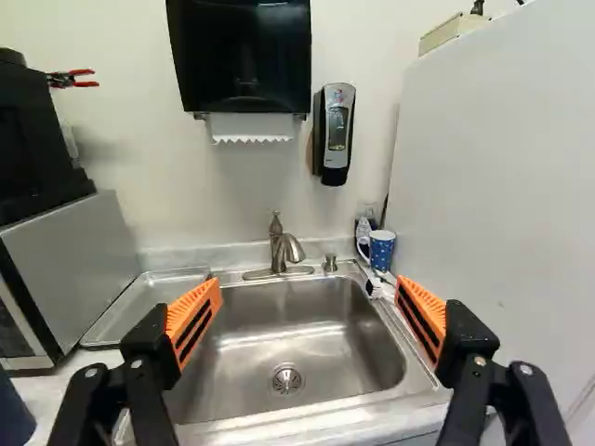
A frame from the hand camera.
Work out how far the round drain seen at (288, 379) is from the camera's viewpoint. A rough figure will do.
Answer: About 27 inches.
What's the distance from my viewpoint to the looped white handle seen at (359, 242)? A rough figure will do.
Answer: About 34 inches.
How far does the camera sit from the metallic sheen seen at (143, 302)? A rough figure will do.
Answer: About 27 inches.
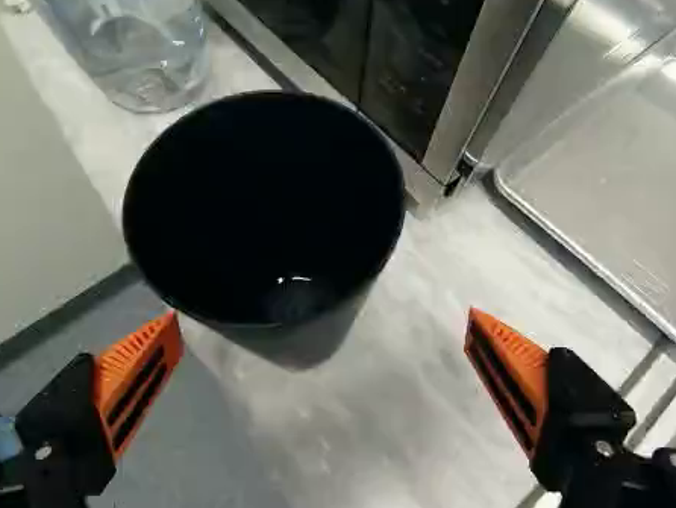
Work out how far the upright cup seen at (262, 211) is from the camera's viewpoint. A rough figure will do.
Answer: About 8 inches.
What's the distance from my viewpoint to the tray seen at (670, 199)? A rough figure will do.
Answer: About 12 inches.
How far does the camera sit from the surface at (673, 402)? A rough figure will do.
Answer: About 10 inches.
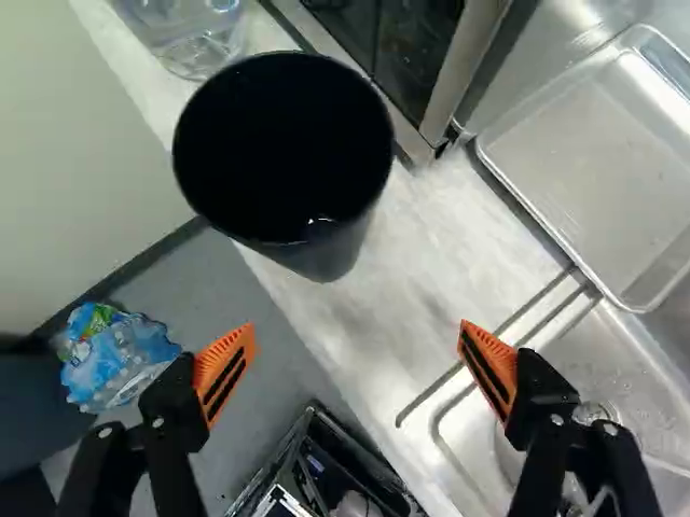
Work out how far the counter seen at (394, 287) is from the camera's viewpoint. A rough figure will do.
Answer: About 10 inches.
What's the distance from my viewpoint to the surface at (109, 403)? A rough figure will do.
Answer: About 38 inches.
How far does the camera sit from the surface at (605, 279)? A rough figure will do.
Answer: About 10 inches.
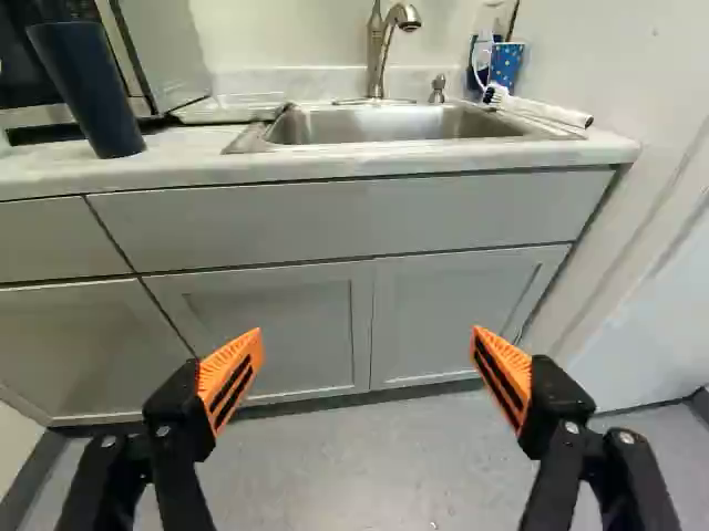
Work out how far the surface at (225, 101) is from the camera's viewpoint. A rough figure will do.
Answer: About 31 inches.
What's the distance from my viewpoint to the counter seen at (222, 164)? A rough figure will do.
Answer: About 16 inches.
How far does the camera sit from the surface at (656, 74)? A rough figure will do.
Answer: About 16 inches.
